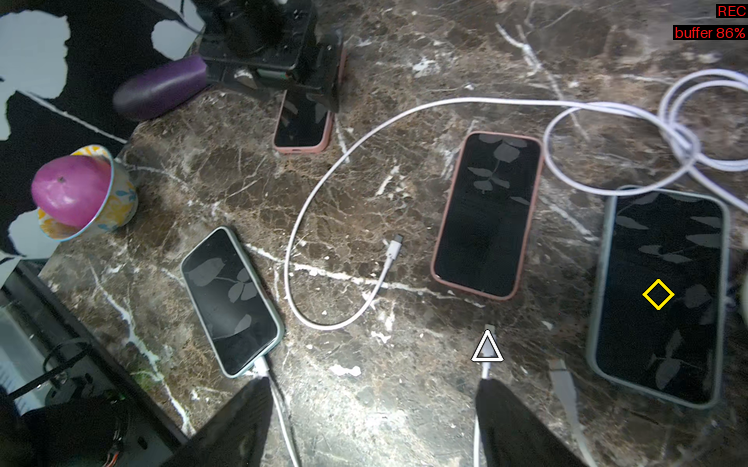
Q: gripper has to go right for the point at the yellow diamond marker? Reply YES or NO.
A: YES
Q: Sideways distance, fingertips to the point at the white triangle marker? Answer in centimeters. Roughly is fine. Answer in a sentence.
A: To line the gripper up with the point at the white triangle marker, it needs to move 10 cm to the right.
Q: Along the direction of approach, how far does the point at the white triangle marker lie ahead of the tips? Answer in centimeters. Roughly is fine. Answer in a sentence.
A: In the gripper's forward direction, the gap from the tips to the point at the white triangle marker measures 10 cm.
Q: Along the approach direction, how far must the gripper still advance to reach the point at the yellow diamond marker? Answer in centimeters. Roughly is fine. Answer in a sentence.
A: The along-axis distance from the fingertips to the point at the yellow diamond marker works out to 10 cm.
